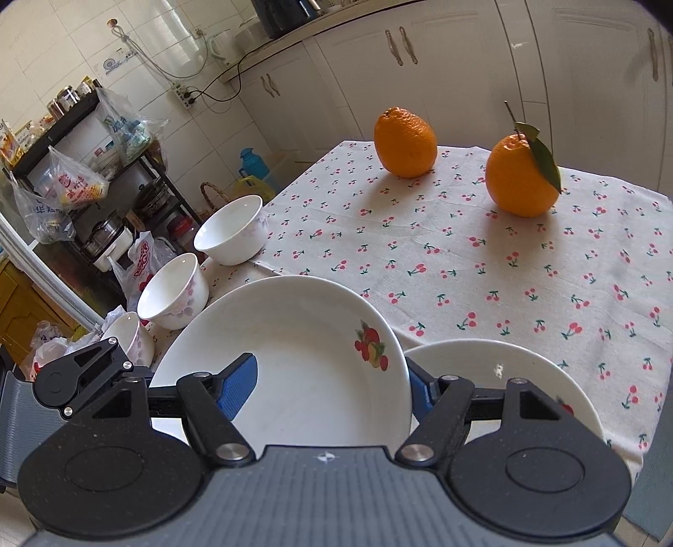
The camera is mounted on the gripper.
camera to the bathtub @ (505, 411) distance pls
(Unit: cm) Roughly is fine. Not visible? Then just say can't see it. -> can't see it
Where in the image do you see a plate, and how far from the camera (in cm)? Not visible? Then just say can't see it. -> (303, 362), 17 cm
